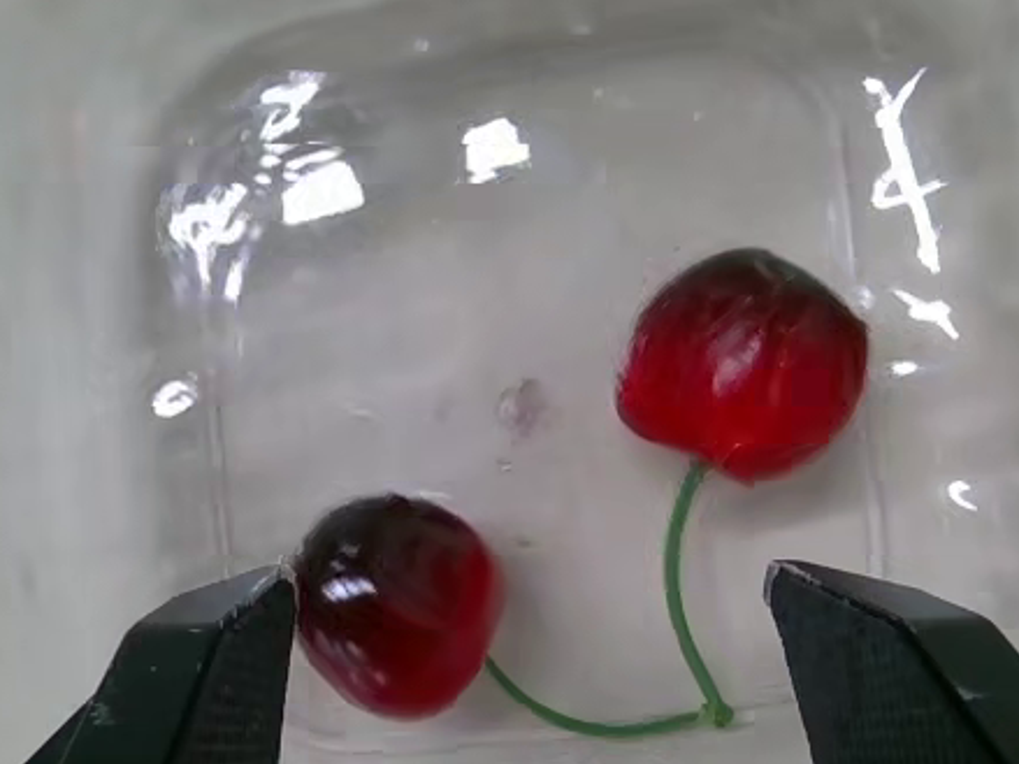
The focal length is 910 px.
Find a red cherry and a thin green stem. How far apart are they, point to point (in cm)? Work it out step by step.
Red cherry: at (743, 377), depth ≈ 12.1 cm
Thin green stem: at (713, 714), depth ≈ 14.7 cm
Difference in the image plane ≈ 5.1 cm
Depth difference = 14.7 - 12.1 = 2.6 cm
Total distance = √(difference in the image plane² + depth difference²) = √(5.1² + 2.6²) = 5.7 cm
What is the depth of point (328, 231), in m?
0.16
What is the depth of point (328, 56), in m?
0.15
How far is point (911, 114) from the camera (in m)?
0.14
